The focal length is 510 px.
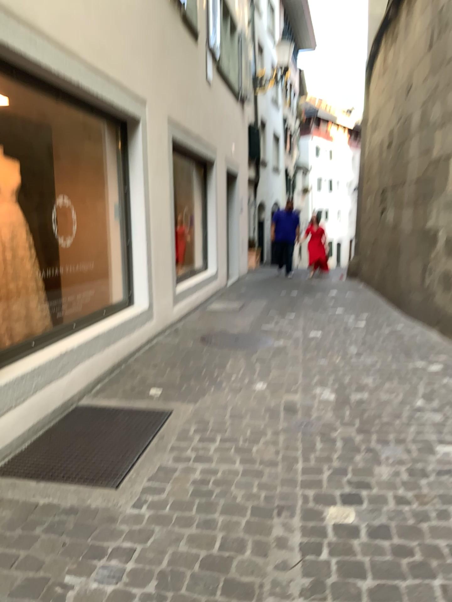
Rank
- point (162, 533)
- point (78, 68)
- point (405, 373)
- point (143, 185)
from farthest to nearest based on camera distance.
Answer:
point (143, 185), point (405, 373), point (78, 68), point (162, 533)

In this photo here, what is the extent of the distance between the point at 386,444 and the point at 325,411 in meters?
0.56

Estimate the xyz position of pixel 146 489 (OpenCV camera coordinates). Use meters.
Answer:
(-0.36, 0.89, 2.31)

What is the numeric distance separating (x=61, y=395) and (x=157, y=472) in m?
0.99

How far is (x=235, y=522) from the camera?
2.04 m

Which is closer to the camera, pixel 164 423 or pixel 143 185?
pixel 164 423

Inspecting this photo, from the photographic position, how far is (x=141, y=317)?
14.9ft

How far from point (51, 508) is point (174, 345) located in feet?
8.51

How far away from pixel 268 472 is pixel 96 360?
1.73 meters

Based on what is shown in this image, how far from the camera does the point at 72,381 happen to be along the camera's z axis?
3.29 metres

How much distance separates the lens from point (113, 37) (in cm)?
386

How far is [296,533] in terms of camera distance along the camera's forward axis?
1.94 meters

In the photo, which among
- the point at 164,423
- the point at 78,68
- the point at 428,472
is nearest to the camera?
the point at 428,472

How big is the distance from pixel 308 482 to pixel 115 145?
341 cm

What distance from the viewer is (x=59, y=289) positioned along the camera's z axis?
345 centimetres

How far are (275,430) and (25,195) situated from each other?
2720mm

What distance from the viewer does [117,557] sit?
183cm

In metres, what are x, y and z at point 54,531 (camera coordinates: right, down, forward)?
(-0.67, 0.94, 2.00)

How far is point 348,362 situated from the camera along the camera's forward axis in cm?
410

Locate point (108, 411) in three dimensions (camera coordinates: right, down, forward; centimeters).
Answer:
(-74, 75, 321)

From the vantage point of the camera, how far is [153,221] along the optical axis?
15.6 feet

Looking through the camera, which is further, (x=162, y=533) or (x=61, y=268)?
(x=61, y=268)

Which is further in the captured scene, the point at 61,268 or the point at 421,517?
the point at 61,268
